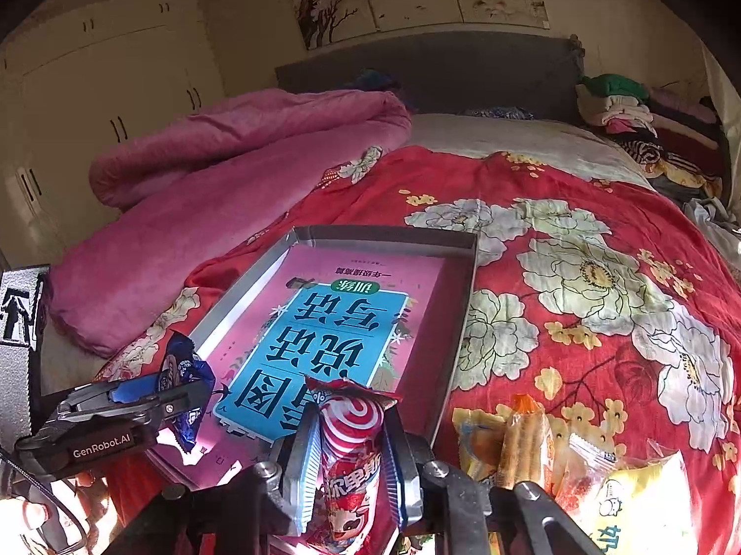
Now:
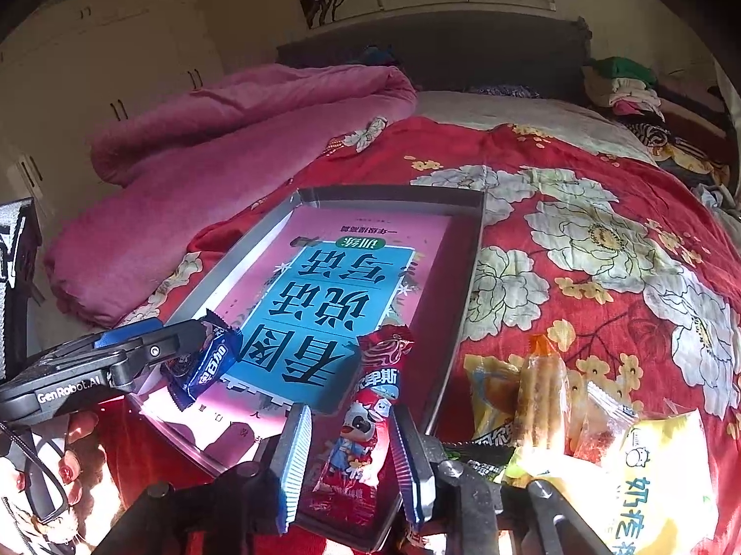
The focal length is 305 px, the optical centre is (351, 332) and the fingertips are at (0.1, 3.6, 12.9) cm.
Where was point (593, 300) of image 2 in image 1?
[581, 346]
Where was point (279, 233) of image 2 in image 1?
[276, 273]
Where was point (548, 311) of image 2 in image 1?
[536, 359]
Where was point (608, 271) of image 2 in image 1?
[598, 312]
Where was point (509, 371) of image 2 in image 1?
[495, 422]
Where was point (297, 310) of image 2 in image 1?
[293, 357]
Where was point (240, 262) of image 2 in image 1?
[237, 303]
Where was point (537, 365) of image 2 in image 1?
[521, 421]
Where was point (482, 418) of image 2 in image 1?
[468, 468]
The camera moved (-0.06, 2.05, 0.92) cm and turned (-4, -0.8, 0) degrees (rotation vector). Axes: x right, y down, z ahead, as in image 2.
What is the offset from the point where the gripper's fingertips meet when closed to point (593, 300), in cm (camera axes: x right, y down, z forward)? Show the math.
Same point in image 1: (581, 346)
Lens distortion: too large to triangulate
Estimated depth ≈ 16.8 cm
Right of the camera ≈ 17.5 cm
Down from the camera ≈ -2.3 cm
From the fingertips = (right, down, depth) - fingertips = (17.5, -2.3, 16.8) - (0.1, 3.6, 12.9) = (17.4, -5.9, 3.9) cm
Would the fingertips close on that exact spot? no
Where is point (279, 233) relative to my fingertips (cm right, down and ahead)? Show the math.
Same point in image 1: (276, 273)
Lens distortion: too large to triangulate
Estimated depth ≈ 33.2 cm
Right of the camera ≈ -8.3 cm
Down from the camera ≈ -11.5 cm
From the fingertips = (right, down, depth) - fingertips = (-8.3, -11.5, 33.2) - (0.1, 3.6, 12.9) = (-8.4, -15.1, 20.3) cm
Would the fingertips close on that exact spot? no
